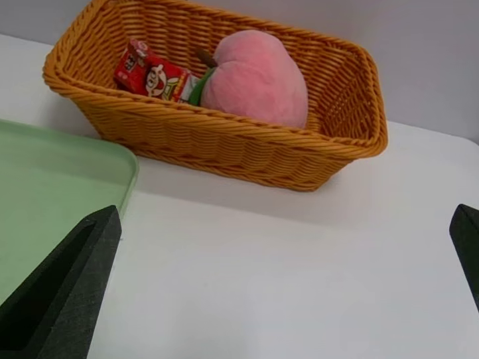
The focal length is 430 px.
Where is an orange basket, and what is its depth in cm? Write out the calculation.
Location: (218, 143)
Edge pixels: (52, 50), (386, 133)
Size in the image = sqrt((386 - 52)^2 + (133 - 50)^2) = 344 px
Physical size: about 28.9 cm
Depth = focal length * physical size / size in the image = 430 * 28.9 / 344 = 36.1 cm
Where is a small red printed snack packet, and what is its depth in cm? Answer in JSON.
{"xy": [147, 74], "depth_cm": 41.9}
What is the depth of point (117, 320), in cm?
31.2
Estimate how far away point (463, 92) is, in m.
0.515
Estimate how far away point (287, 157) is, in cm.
37.6
